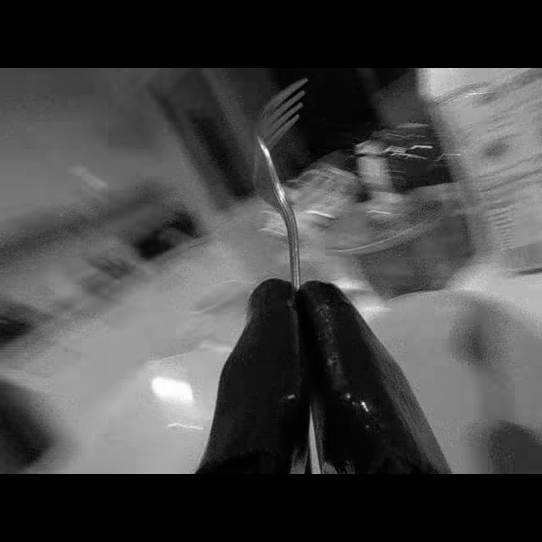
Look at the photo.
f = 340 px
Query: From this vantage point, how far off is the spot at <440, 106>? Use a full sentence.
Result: The spot at <440, 106> lies at roughly 27.9 cm from the camera.
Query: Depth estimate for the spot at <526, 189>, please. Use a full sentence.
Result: The distance from the camera to the spot at <526, 189> is 26.2 cm.
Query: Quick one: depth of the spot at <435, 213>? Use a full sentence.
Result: The spot at <435, 213> sits 33.7 cm from the camera.
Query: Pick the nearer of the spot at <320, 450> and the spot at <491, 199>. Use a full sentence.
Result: The nearer to the camera, of the spot at <320, 450> and the spot at <491, 199>, is the spot at <320, 450>.
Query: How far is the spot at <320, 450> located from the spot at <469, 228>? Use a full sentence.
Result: Taking depth into account, the spot at <320, 450> and the spot at <469, 228> are 35.7 cm apart.
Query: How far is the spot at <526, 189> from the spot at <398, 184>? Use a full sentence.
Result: Between the spot at <526, 189> and the spot at <398, 184>, the distance is 14.1 cm.
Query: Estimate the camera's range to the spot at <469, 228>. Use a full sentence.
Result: From the lens, the spot at <469, 228> is about 35.4 cm away.
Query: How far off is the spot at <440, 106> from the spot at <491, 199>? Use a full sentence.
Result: As the crow flies, the spot at <491, 199> to the spot at <440, 106> is 8.7 cm.
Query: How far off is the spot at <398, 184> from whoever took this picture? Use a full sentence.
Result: The range from the camera to the spot at <398, 184> is 38.8 cm.
